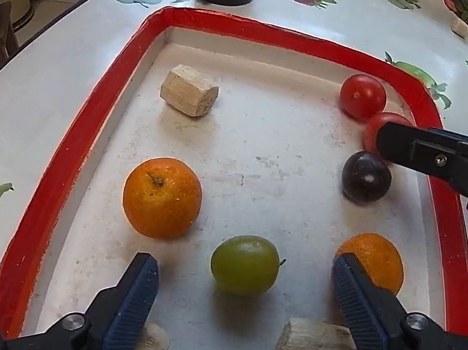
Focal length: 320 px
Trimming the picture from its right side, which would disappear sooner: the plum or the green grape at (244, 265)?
the plum

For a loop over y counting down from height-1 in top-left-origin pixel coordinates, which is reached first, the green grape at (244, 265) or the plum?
the green grape

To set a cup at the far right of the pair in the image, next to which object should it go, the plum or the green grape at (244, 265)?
the plum

